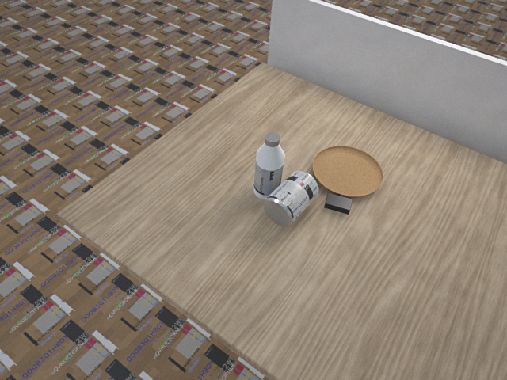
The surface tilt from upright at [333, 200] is 89 degrees.
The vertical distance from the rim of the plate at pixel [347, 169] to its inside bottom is 1.1 cm.
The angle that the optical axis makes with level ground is 49 degrees.
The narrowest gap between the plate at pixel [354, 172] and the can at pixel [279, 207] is 4.1 cm.
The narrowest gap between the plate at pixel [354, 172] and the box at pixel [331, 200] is 0.6 cm.
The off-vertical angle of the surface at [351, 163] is 90 degrees.
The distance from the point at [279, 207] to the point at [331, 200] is 14.4 cm.
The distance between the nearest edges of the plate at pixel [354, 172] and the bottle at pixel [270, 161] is 9.0 cm.
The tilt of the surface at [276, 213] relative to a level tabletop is 90 degrees.
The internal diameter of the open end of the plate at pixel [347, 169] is 16.5 cm.
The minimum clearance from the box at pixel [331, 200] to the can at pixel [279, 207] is 2.3 cm.
